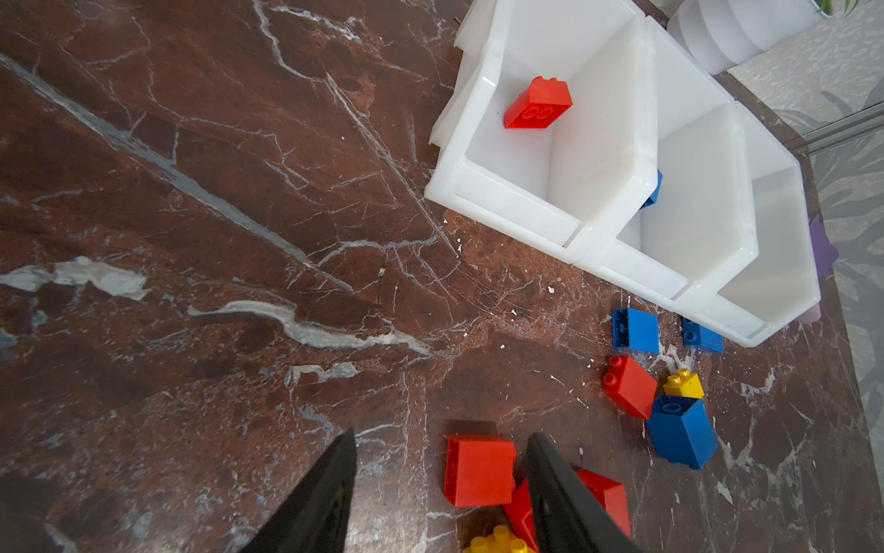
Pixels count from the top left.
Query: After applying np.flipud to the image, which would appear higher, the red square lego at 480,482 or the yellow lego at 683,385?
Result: the red square lego
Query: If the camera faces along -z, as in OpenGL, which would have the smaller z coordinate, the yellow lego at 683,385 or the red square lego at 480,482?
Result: the yellow lego
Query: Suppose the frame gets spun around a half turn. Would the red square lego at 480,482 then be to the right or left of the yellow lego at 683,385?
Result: right
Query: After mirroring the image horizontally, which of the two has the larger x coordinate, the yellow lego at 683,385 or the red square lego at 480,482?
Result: the red square lego
